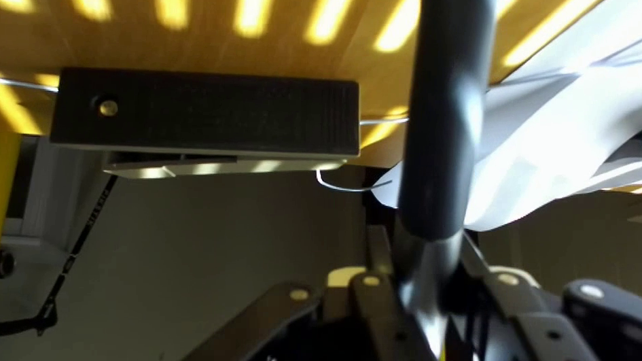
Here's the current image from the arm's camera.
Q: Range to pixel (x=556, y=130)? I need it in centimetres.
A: 26.6
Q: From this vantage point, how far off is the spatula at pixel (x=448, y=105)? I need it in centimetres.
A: 11.1
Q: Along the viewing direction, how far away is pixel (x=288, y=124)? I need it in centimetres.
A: 23.9
